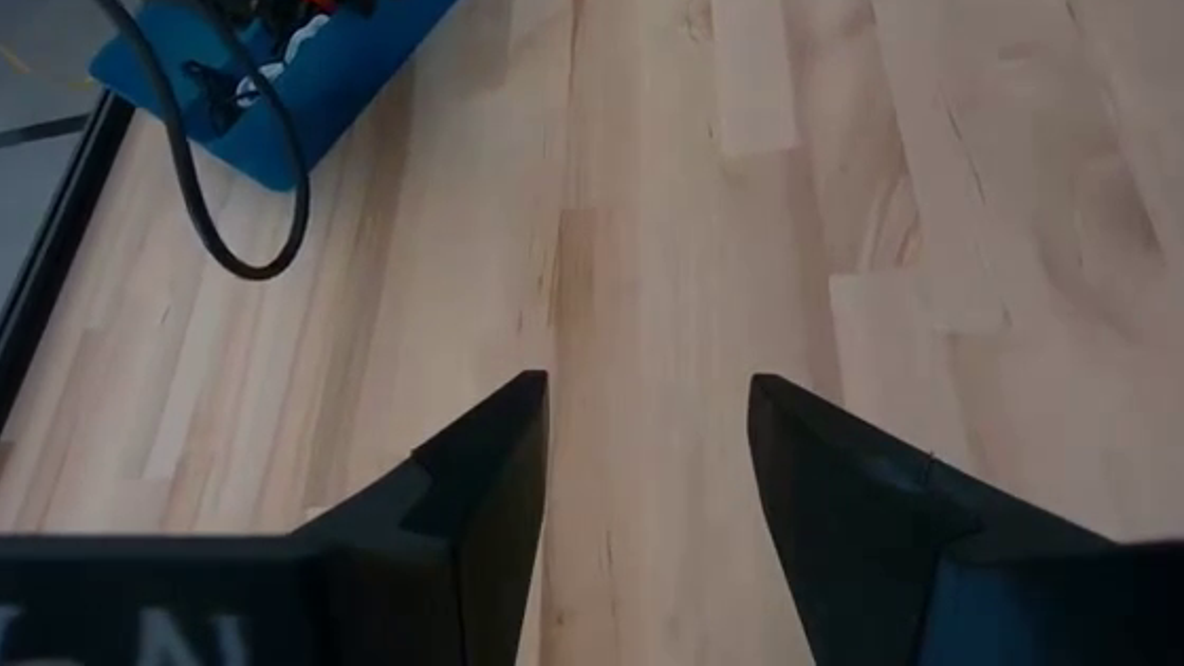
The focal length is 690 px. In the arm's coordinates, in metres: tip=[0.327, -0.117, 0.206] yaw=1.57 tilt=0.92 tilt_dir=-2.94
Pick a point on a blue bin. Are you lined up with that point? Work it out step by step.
Blue bin: at (349, 60)
Where the gripper would land if it went straight down: (755, 596)
Gap right in the picture ≈ -0.226 m
Gap up in the picture ≈ 0.336 m
Picture right, in the arm's axes = (cos(yaw), sin(yaw)) = (cos(1.57), sin(1.57)) = (0.001, 1.000)
Picture up, in the arm's axes = (-sin(yaw), cos(yaw)) = (-1.000, 0.001)
Move = gap right × picture right + gap up × picture up = -0.226 × (0.001, 1.000) + 0.336 × (-1.000, 0.001) = (-0.336, -0.226) m
Goal = tip + move = (0.327, -0.117) + (-0.336, -0.226) = (-0.009, -0.343) m
Length of the move = √((-0.336)² + (-0.226)²) = 0.405 m
Lined up (within 0.02 m)? 0.405 ≥ 0.02, so no
